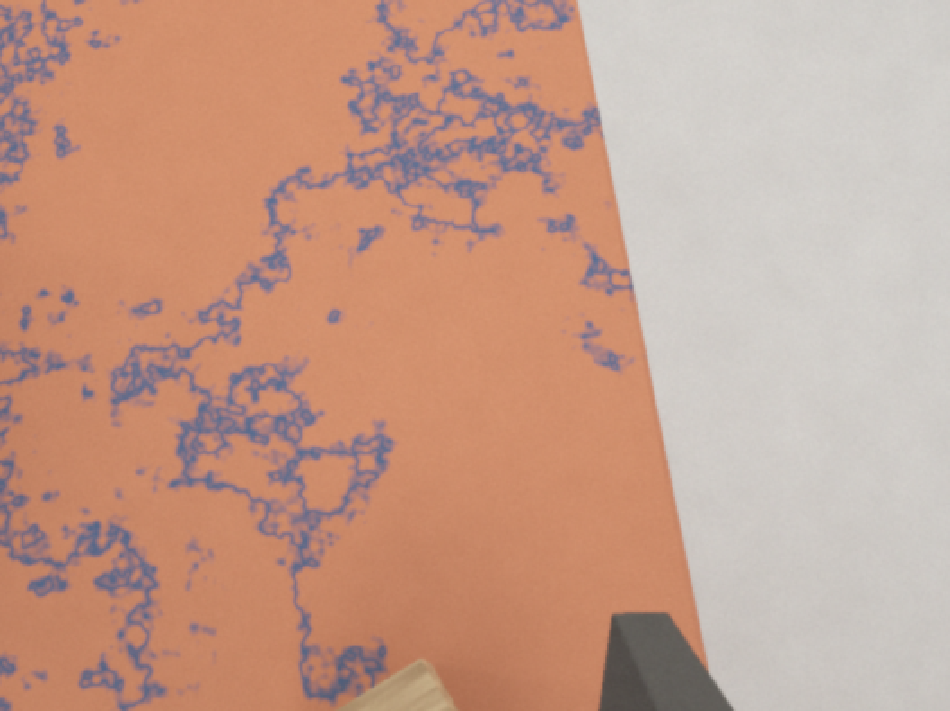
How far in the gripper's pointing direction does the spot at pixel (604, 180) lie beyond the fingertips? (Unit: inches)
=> 6.1 inches
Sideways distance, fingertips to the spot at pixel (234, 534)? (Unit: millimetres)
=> left 24 millimetres
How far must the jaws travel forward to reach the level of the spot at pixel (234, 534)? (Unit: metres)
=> 0.103 metres
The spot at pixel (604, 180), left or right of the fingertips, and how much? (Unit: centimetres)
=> right 7.9 centimetres
